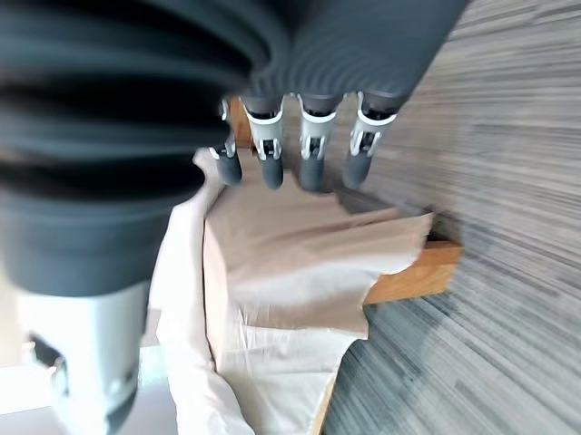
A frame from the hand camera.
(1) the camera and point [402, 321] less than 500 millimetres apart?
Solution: no
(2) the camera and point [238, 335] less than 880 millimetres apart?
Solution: yes
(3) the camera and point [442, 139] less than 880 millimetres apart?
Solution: yes
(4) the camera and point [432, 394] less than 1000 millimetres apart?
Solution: yes
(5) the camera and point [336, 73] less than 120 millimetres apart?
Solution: yes
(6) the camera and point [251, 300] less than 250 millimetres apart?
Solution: no
